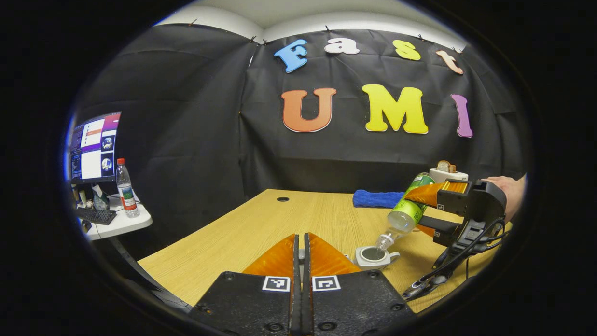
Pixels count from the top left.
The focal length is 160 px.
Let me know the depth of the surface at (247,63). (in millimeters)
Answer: 853 mm
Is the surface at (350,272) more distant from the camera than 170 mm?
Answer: no
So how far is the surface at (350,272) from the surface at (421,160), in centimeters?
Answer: 77.4 cm
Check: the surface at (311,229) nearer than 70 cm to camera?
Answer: yes
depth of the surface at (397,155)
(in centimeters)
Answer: 63.1 cm
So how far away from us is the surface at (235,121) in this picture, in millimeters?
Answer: 865 mm
